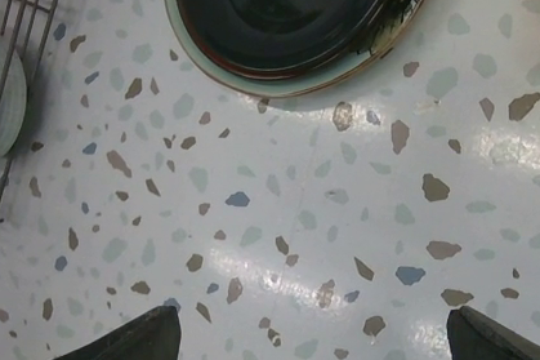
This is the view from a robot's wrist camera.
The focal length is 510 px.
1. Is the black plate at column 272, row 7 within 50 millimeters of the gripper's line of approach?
yes
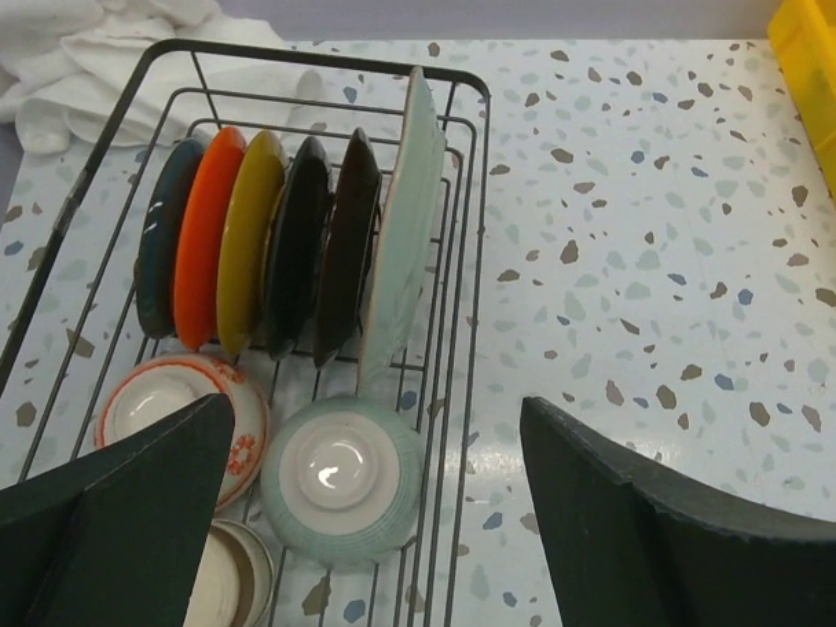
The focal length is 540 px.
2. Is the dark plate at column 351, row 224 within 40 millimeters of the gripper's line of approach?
no
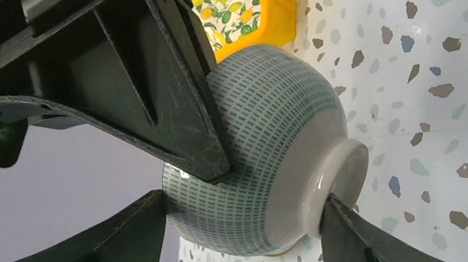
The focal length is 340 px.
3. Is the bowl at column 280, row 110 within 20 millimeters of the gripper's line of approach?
no
